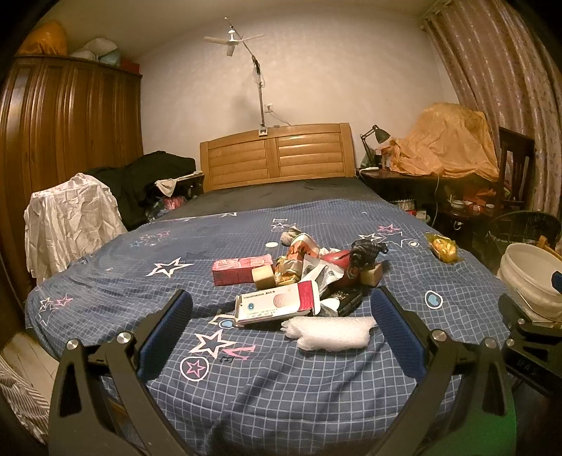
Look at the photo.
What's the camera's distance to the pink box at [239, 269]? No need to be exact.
~44 centimetres.

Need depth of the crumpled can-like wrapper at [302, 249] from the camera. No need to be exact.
~42 centimetres.

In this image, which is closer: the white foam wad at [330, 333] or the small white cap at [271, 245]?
The white foam wad.

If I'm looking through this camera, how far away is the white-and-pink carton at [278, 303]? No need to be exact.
~31 centimetres.

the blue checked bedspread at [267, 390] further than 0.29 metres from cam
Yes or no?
No.

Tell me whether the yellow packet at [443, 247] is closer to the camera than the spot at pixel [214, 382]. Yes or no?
No.

